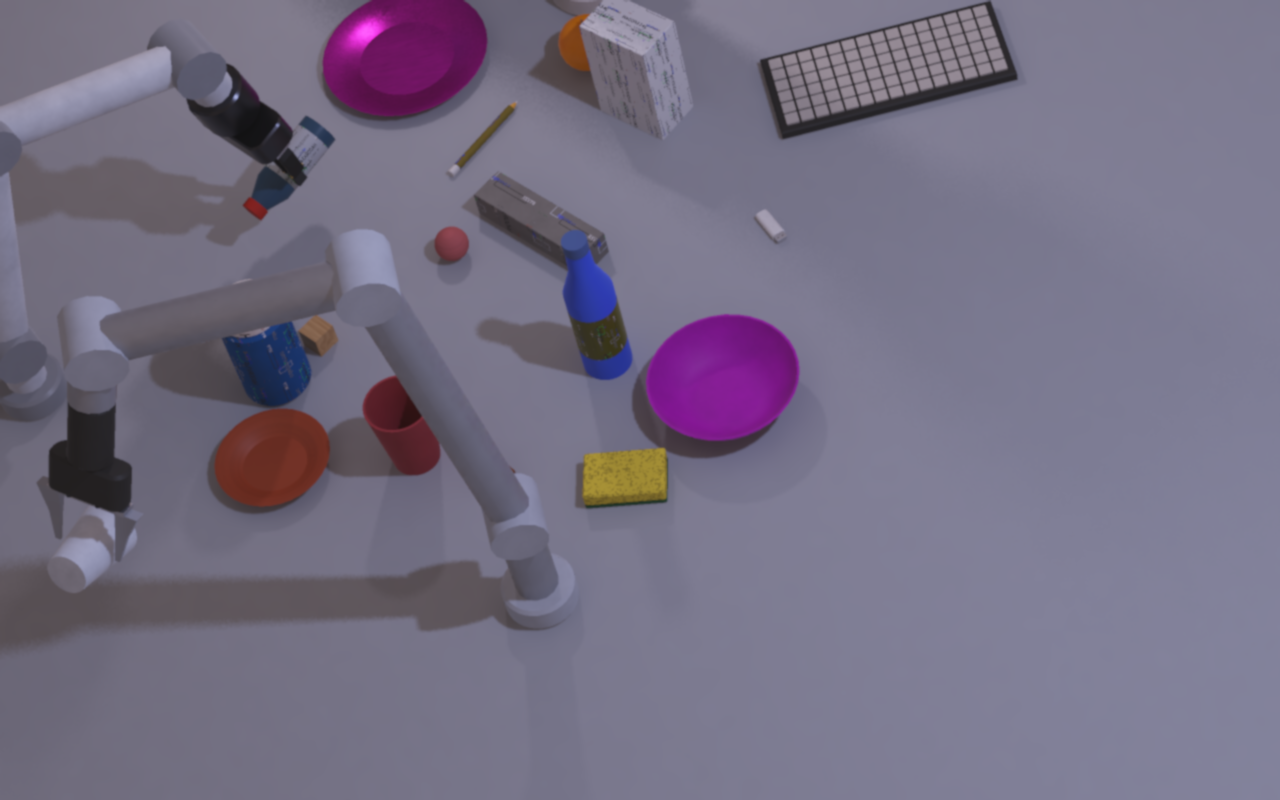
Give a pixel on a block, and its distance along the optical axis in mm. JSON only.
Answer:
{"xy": [318, 335], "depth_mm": 3804}

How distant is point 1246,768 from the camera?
3300 mm

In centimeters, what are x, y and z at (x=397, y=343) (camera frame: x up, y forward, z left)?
(5.6, 311.7, 24.1)

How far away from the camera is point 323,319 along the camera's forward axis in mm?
3857

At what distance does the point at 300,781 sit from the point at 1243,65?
56.87 inches

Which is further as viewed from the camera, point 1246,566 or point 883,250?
point 883,250

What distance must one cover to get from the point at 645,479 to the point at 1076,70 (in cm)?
78.6

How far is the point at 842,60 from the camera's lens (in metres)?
3.943

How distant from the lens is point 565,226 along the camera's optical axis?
12.568 ft

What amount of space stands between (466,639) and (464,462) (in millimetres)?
328

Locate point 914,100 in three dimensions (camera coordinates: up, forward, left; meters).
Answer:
(0.371, 3.893, -0.340)

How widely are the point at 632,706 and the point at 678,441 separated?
355 millimetres

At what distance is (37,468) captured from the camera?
149.35 inches

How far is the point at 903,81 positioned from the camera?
3907 mm

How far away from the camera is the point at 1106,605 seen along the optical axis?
3.443 m

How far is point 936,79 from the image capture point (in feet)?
12.795

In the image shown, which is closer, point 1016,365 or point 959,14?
point 1016,365

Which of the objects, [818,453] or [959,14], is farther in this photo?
[959,14]

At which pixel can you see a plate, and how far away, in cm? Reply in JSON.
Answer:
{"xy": [404, 54], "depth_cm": 408.8}
